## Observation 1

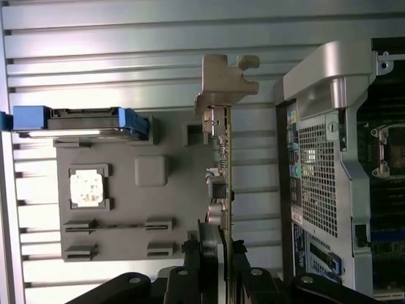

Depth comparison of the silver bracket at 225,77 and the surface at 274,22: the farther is the surface at 274,22.
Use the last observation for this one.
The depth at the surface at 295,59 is 41.3 centimetres.
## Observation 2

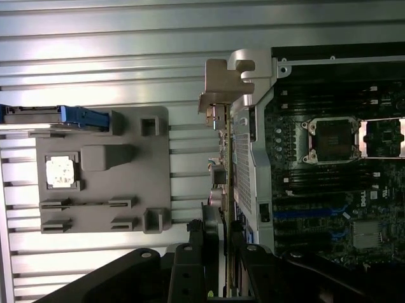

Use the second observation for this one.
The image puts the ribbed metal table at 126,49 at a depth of 41.0 centimetres.
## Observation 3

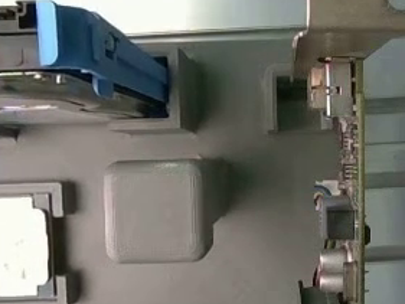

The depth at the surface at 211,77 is 30.2 centimetres.
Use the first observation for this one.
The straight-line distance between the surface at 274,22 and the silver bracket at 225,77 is 33.5 centimetres.
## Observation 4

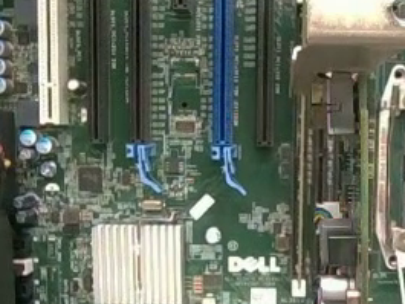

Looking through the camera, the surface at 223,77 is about 29.4 centimetres away.
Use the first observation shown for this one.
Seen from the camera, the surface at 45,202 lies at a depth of 40.5 centimetres.
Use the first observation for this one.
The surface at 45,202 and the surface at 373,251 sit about 46.9 centimetres from each other.
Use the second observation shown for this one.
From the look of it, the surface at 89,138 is 40.9 centimetres from the camera.
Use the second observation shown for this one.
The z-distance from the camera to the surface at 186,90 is 41.5 centimetres.
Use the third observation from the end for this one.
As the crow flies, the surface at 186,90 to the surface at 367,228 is 37.6 centimetres.
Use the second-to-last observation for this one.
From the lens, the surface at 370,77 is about 29.5 centimetres away.
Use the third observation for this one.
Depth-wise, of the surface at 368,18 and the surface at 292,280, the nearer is the surface at 368,18.
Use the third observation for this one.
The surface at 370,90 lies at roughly 29.5 centimetres from the camera.
